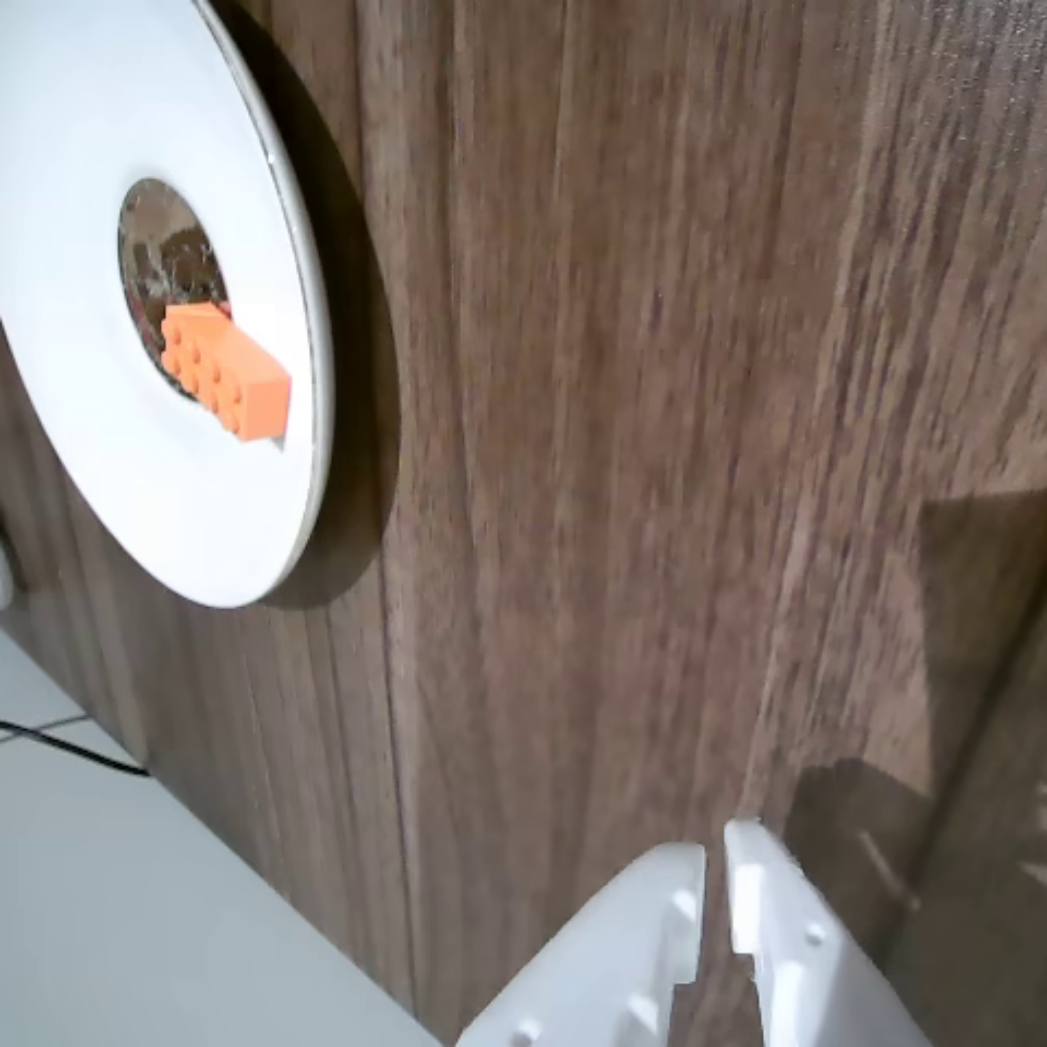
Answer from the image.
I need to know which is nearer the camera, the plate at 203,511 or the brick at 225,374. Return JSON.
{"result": "brick"}
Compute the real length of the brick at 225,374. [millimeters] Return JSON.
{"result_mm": 41}
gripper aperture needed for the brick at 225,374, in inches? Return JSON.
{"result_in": 0.8}
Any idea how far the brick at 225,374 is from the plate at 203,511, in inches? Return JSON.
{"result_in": 2.5}
